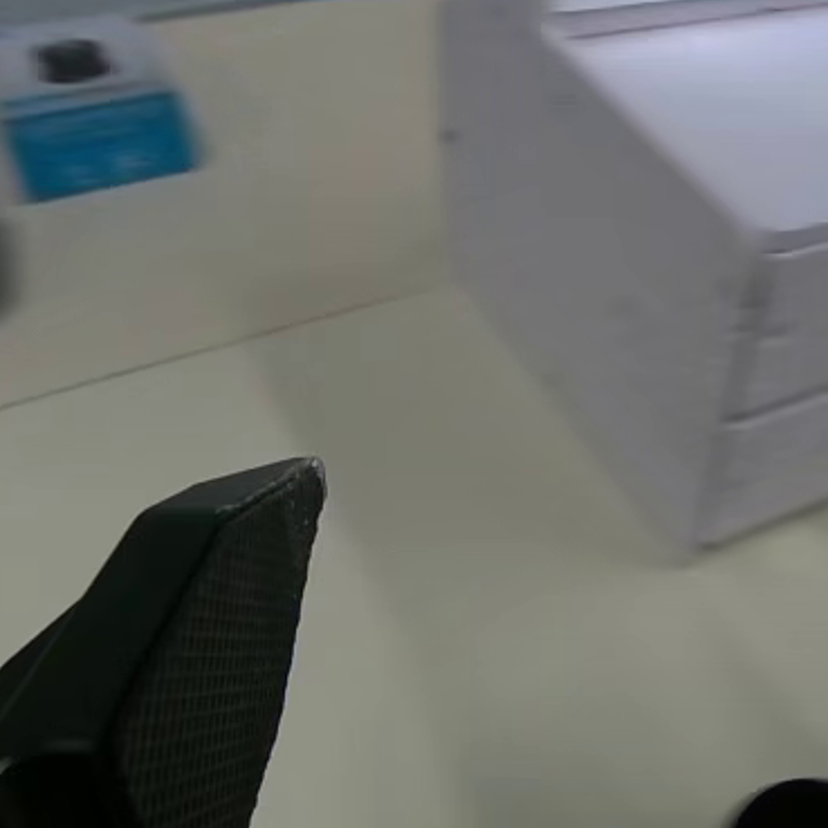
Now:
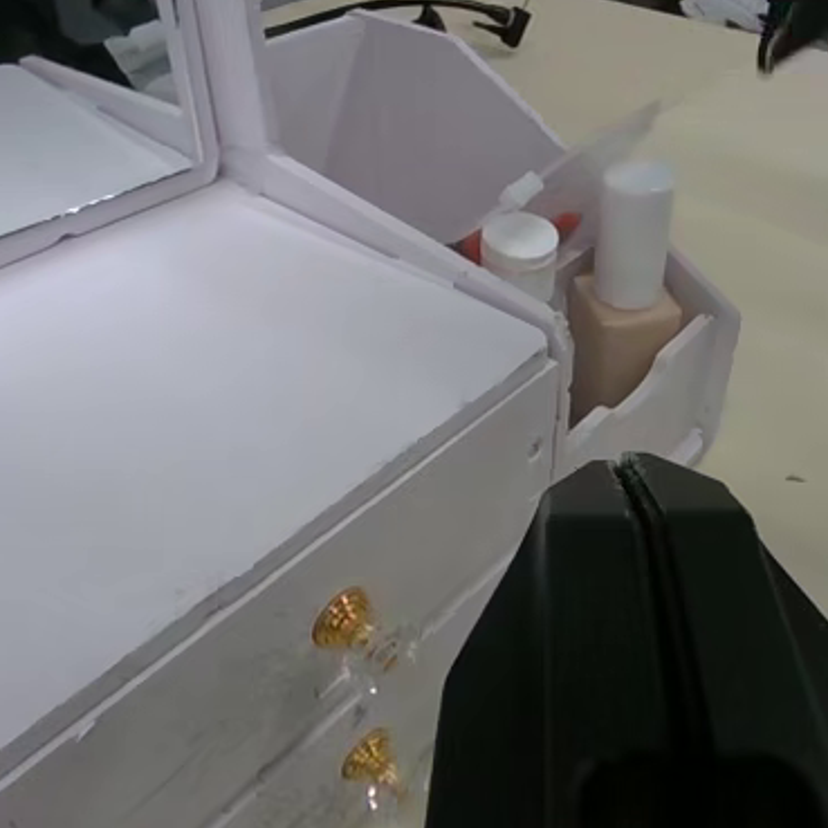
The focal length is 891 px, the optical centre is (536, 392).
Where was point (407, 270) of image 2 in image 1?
out of view
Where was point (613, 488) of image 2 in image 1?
on the gripper
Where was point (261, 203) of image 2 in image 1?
out of view
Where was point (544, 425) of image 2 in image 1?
out of view
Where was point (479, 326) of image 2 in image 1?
out of view
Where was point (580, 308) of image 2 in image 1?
out of view
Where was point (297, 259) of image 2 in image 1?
out of view
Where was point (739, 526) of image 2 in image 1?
on the gripper
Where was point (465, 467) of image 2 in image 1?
out of view
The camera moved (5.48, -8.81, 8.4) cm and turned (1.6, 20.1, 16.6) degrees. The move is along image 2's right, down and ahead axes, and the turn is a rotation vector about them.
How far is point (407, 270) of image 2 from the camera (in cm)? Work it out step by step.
Same point in image 1: out of view, so can't triangulate
Depth ≈ 23.3 cm
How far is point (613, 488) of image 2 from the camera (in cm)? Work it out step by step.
Same point in image 1: it moves with the camera, so can't triangulate
Depth ≈ 8.4 cm
